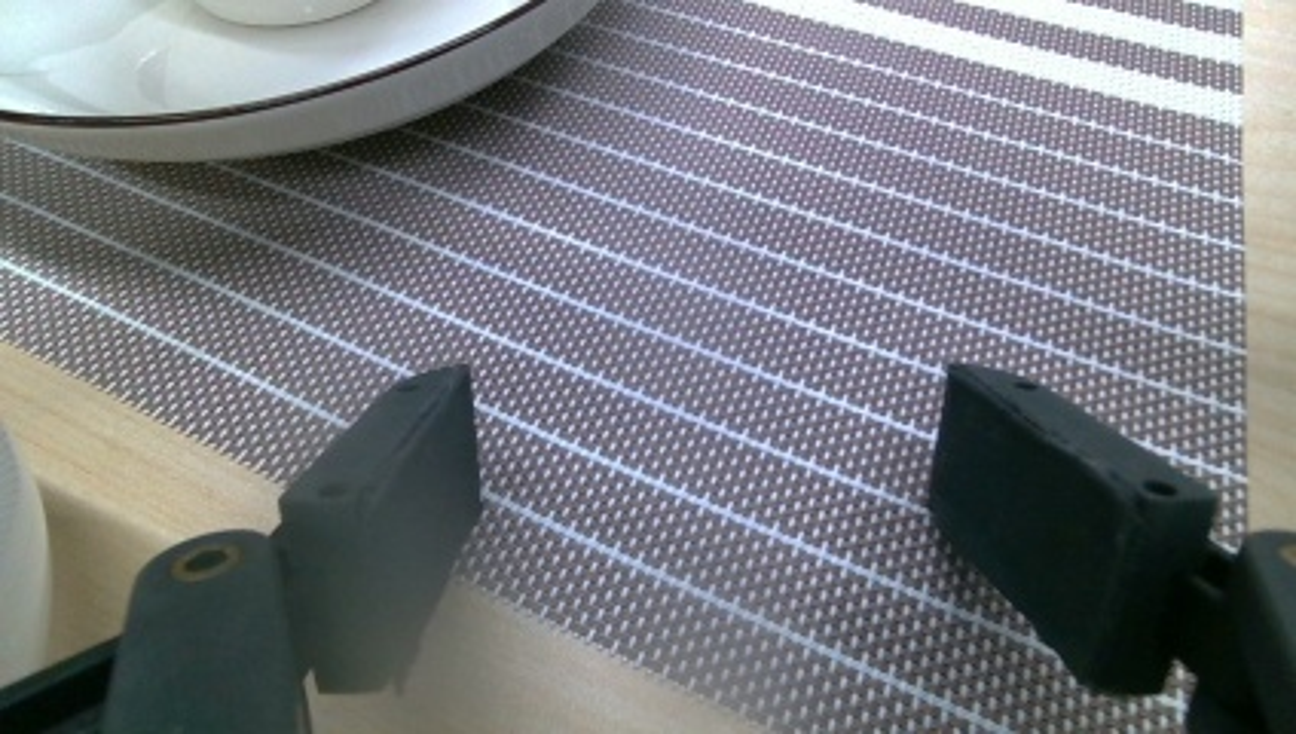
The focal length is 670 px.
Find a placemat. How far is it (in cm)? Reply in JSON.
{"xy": [784, 203], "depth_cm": 13.6}
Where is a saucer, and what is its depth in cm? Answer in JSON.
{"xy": [145, 81], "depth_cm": 14.6}
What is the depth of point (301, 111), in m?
0.106
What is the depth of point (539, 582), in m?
0.099
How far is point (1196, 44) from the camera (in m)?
0.159
